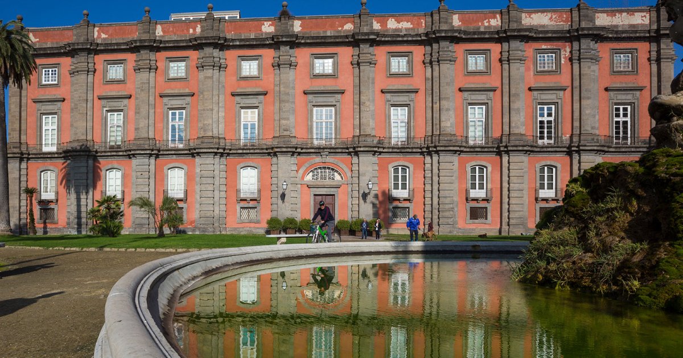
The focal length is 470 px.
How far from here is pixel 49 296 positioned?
725 cm

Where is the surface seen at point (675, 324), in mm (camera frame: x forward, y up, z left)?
(5758, -1798, -4119)

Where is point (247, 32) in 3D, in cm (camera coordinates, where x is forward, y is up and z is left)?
(3073, 967, 619)

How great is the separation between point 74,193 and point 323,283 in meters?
27.9

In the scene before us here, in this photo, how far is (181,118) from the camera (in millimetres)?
30922

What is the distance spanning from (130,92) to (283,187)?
12.5 meters

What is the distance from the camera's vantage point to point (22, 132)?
1252 inches

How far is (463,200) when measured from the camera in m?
29.2

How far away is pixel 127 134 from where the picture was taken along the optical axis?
31062mm

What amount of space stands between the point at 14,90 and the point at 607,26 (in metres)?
39.3

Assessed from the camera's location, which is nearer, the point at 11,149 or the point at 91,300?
the point at 91,300

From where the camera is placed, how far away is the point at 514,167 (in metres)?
28.8

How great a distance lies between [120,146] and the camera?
102ft

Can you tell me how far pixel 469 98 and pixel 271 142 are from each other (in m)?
12.9

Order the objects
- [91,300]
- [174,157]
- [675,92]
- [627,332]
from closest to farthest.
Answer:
[627,332], [91,300], [675,92], [174,157]

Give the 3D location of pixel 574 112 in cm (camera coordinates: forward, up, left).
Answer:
(2914, 413, -1449)

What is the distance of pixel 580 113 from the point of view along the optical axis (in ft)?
95.1

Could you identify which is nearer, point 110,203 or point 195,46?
point 110,203

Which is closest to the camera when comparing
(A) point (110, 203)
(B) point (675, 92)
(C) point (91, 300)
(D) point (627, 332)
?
(D) point (627, 332)

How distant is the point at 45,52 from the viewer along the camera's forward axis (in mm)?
31531

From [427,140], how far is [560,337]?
24.7 metres

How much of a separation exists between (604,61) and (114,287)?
31996mm
